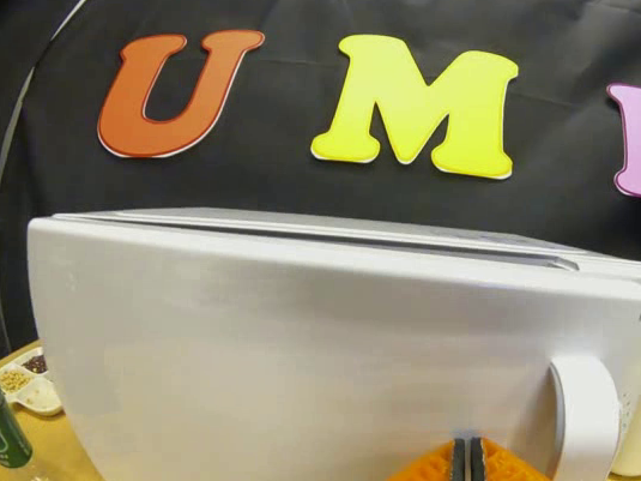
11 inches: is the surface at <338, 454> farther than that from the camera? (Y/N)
N.

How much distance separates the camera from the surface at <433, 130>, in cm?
62.1 centimetres.

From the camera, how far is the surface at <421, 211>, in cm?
62.0 centimetres.

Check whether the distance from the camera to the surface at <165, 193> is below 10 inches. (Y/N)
N.

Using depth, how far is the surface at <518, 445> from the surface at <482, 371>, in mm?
46 millimetres.

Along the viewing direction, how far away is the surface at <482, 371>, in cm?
12.7 centimetres.

